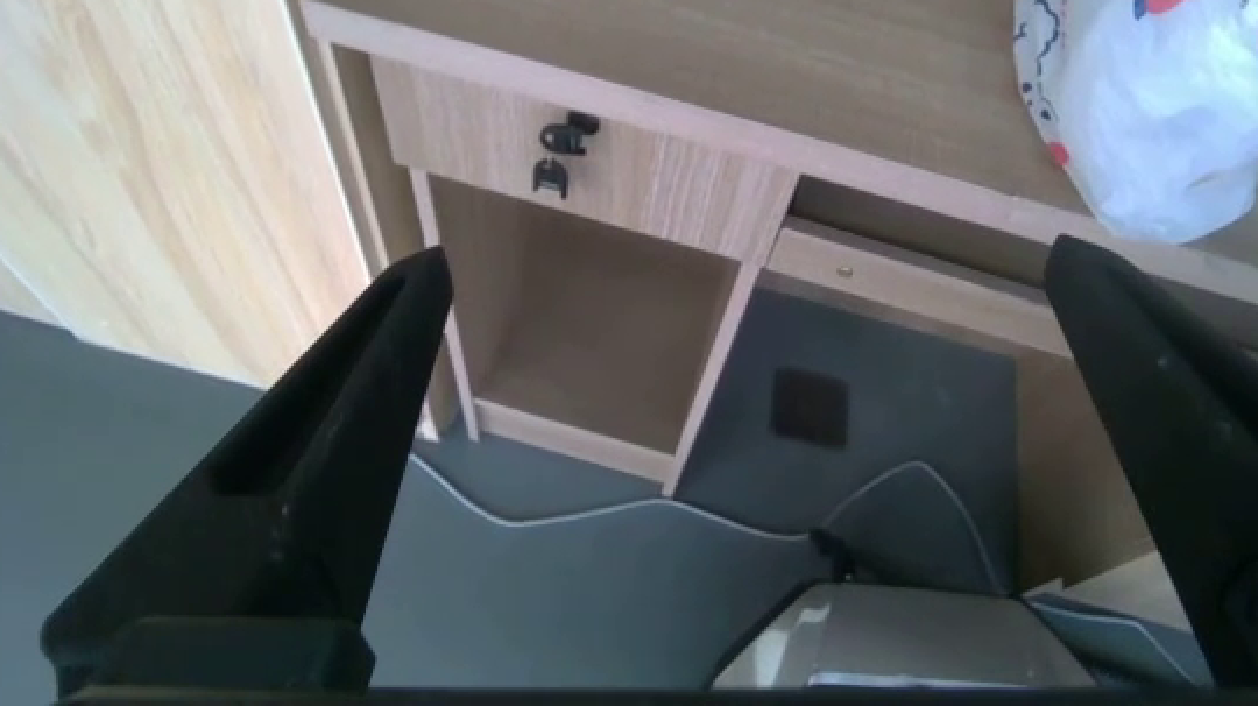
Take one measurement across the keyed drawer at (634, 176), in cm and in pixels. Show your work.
Actual size ~ 28.6 cm
Edge pixels: (386, 107), (781, 217)
Size in the image = sqrt((781 - 386)**2 + (217 - 107)**2) = 410 px
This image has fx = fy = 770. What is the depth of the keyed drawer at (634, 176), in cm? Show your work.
Depth = focal length * actual size / size in the image = 770 * 28.6 / 410 = 53.7 cm
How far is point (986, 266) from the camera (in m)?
0.55
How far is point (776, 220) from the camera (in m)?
0.53
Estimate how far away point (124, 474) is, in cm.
100.0
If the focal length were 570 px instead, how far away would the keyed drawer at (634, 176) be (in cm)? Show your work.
Depth = focal length * actual size / size in the image = 570 * 28.6 / 410 = 39.8 cm
